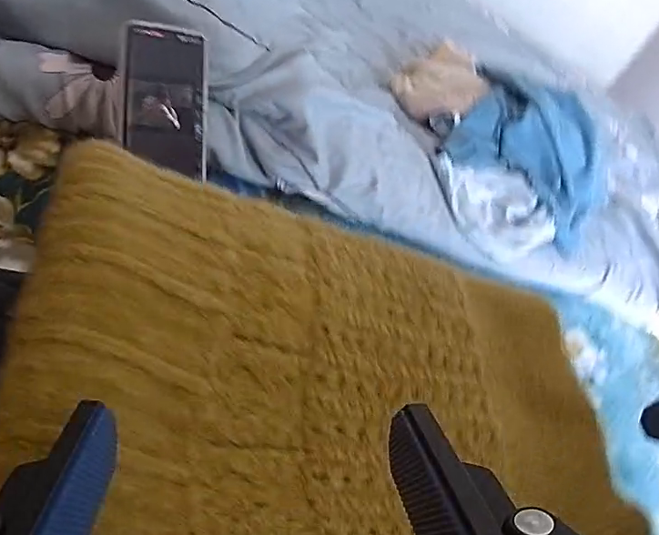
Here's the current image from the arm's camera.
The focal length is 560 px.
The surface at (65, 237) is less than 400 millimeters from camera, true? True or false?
True
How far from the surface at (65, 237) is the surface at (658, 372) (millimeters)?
Just about 947 millimeters.
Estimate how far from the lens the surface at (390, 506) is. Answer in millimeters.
That's 181 millimeters.
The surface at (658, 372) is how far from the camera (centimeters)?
It's roughly 83 centimeters from the lens.
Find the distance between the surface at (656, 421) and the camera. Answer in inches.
Roughly 10 inches from the viewpoint.
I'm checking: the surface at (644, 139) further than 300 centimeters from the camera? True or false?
False
